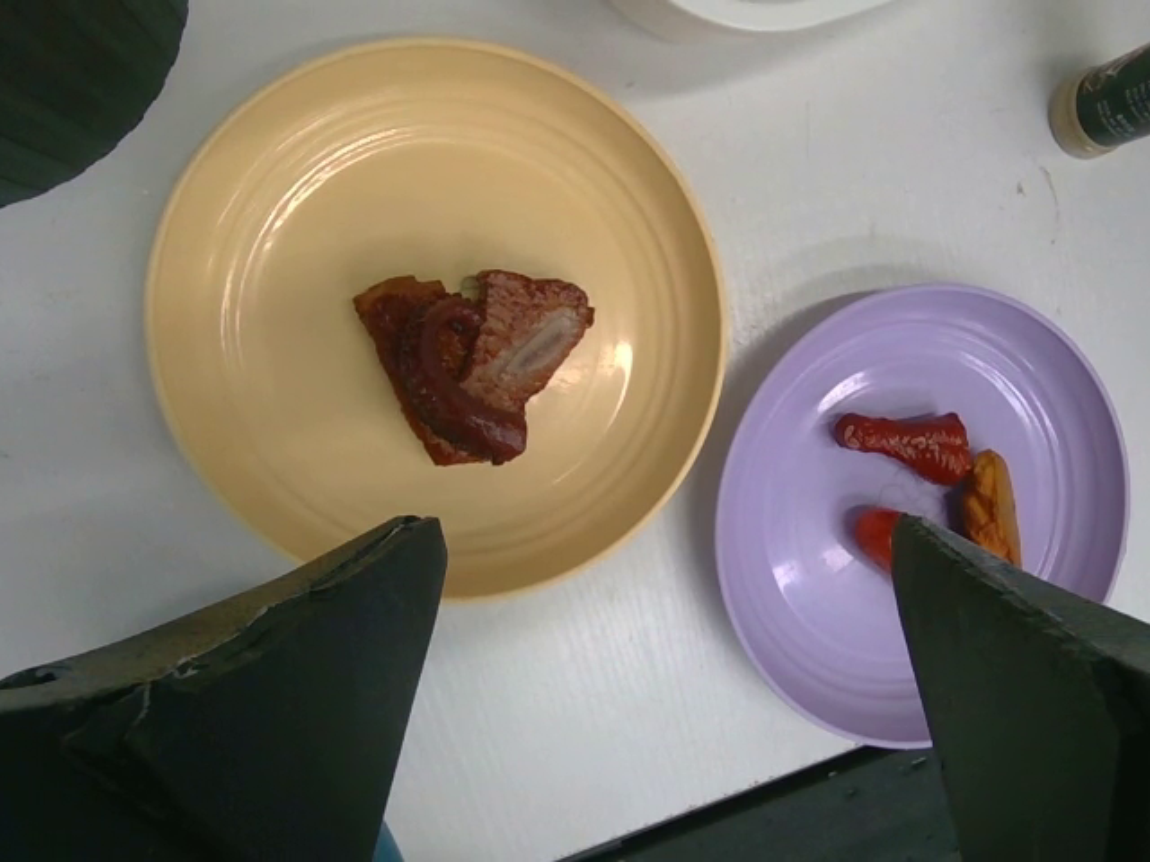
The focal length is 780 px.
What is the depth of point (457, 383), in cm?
27.4
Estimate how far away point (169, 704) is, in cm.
7.0
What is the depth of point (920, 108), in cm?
34.1
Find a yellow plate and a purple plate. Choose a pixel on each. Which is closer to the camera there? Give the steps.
Yellow plate: pixel (424, 160), depth ≈ 28.8 cm
Purple plate: pixel (933, 349), depth ≈ 34.4 cm
Compare the depths: 28.8 < 34.4
Closer: yellow plate
